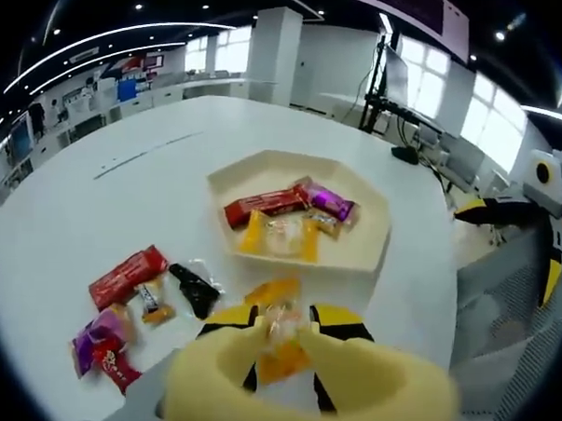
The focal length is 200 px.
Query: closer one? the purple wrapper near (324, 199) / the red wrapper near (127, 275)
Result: the red wrapper
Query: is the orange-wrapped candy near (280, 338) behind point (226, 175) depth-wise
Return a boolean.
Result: false
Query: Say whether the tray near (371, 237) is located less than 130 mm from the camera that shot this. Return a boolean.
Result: false
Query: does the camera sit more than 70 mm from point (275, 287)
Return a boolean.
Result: true
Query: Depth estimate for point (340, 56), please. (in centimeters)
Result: 327.1 cm
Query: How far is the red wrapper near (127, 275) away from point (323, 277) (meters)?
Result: 0.174 m
